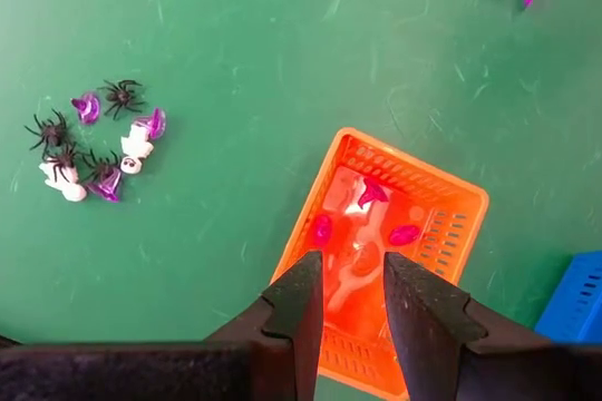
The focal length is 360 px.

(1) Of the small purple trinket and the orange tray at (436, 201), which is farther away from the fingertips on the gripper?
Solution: The small purple trinket.
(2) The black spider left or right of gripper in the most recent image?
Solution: Left.
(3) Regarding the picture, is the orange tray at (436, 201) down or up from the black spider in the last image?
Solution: Down.
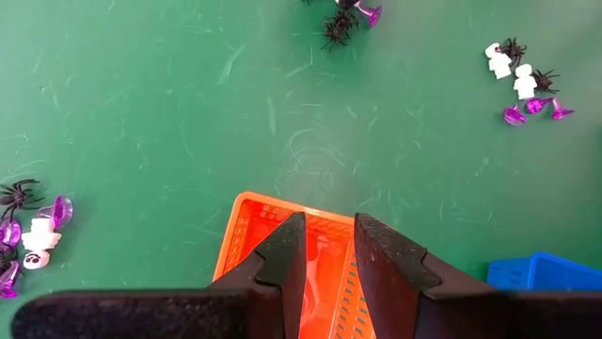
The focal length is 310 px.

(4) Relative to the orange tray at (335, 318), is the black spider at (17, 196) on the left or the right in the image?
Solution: Left.
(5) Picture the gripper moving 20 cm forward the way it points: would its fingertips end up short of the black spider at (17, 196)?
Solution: No.
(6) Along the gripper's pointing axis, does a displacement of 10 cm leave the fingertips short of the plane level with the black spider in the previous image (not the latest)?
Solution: Yes.
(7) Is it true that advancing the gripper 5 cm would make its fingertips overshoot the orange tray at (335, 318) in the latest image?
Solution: No.
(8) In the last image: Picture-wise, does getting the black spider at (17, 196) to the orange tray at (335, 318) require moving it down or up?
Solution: Down.
